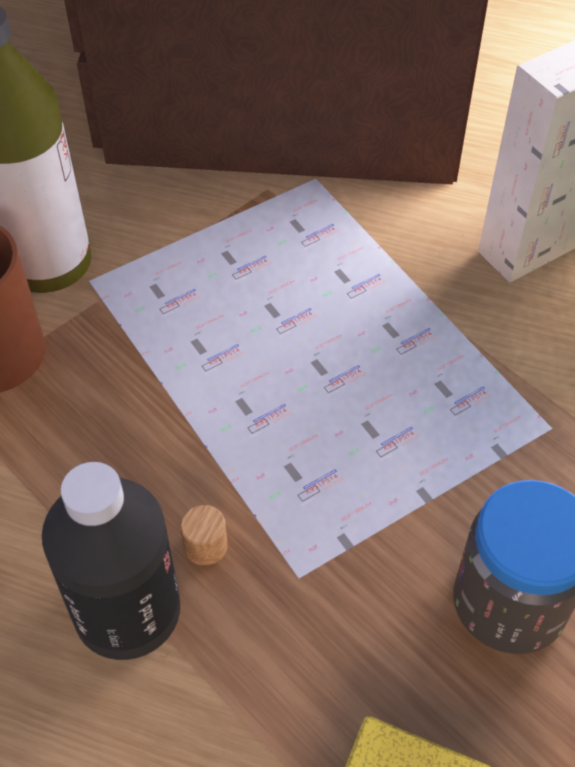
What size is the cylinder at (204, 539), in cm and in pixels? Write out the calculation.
Actual size ≈ 3.8 cm
Edge pixels: (200, 506), (207, 564)
Size in pixels = √((207 − 200)² + (564 − 506)²) = 58 px
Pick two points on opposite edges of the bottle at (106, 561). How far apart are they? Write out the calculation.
Actual size ≈ 6.4 cm
Edge pixels: (54, 579), (168, 541)
Size in pixels = √((168 − 54)² + (579 − 541)²) = 120 px
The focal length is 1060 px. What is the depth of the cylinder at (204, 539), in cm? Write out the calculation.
Depth = focal length × actual size / size in pixels = 1060 × 3.8 / 58 = 69.4 cm
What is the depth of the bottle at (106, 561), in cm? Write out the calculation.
Depth = focal length × actual size / size in pixels = 1060 × 6.4 / 120 = 56.5 cm
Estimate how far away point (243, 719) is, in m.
0.616
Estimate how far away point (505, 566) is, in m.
0.568
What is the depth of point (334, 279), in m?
0.816
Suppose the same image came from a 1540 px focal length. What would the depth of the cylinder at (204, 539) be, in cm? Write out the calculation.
Depth = focal length × actual size / size in pixels = 1540 × 3.8 / 58 = 100.9 cm
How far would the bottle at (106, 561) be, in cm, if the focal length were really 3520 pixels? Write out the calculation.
Depth = focal length × actual size / size in pixels = 3520 × 6.4 / 120 = 187.7 cm
